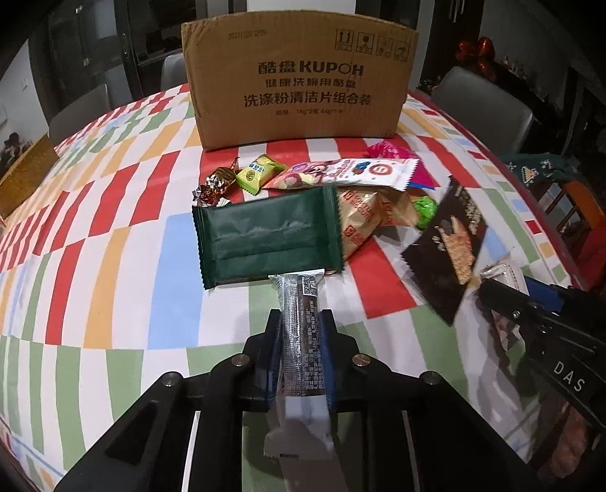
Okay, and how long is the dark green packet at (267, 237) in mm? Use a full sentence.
From one end to the other, the dark green packet at (267, 237) is roughly 87 mm.
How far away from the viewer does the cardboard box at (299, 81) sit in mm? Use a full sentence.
In this image, the depth of the cardboard box at (299, 81) is roughly 178 mm.
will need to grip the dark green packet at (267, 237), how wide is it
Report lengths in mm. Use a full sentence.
The dark green packet at (267, 237) has a width of 48 mm.
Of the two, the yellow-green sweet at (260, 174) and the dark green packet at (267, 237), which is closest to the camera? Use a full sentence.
Of the two, the yellow-green sweet at (260, 174) and the dark green packet at (267, 237), the one nearest the camera is the dark green packet.
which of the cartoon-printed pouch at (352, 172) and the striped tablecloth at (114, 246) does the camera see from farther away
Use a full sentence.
Out of the cartoon-printed pouch at (352, 172) and the striped tablecloth at (114, 246), the one further from the camera is the striped tablecloth.
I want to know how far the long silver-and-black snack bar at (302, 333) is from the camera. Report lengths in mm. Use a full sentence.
The camera's distance to the long silver-and-black snack bar at (302, 333) comes out to 110 mm.
